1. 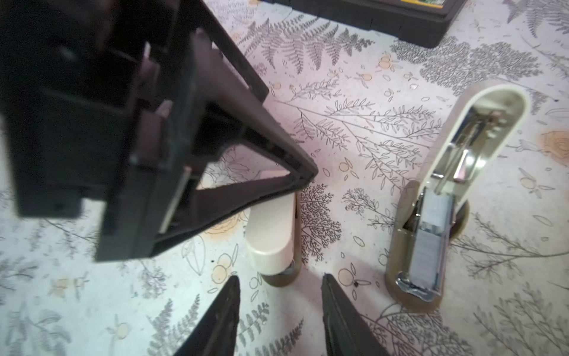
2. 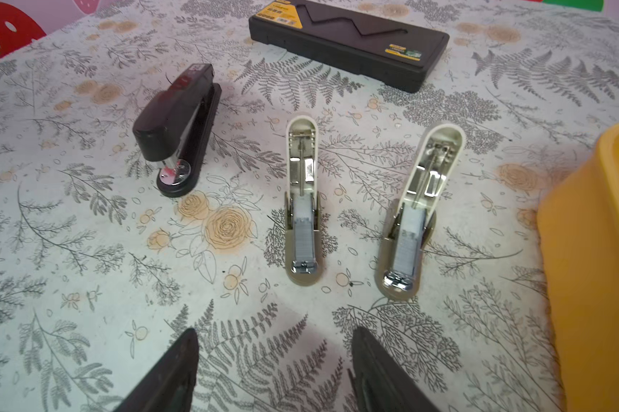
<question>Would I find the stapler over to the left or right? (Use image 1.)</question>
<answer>right</answer>
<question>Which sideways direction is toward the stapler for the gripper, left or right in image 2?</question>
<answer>left</answer>
